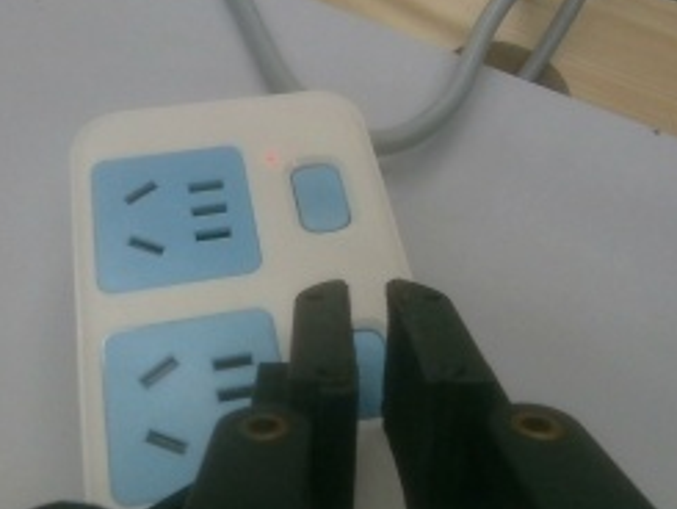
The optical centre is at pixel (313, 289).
Where is the blue switch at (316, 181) located with respect to the camera? Answer as x, y, z in inches, with axes x right, y up, z backward. Answer: (0.0, 1.0, -5.5)
Along the camera axes (x right, y up, z backward), how far is the power strip from the camera in each direction? Give signed values in inches. Answer: (-0.7, 0.8, -5.3)
